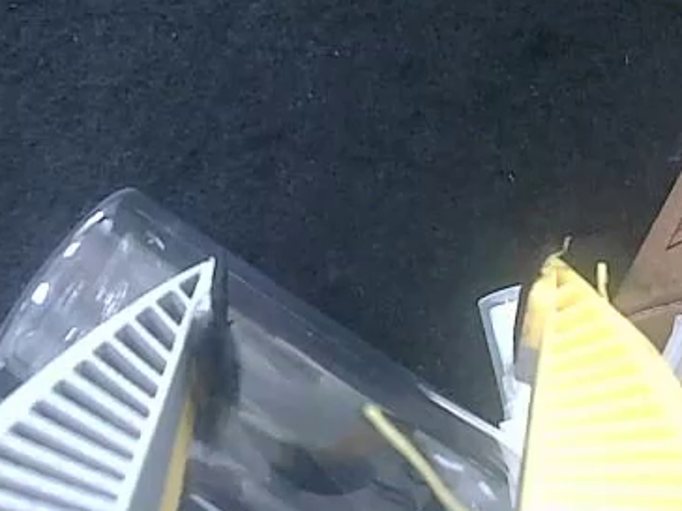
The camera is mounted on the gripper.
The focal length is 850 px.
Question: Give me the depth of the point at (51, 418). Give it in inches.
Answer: 3.8 inches

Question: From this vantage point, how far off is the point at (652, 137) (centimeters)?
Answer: 20.1 centimeters

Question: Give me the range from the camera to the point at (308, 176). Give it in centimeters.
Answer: 18.3 centimeters

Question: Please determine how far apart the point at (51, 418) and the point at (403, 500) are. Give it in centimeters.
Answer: 6.5 centimeters

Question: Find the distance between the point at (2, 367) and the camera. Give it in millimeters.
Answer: 133 millimeters

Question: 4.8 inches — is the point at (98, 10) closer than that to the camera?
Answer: no

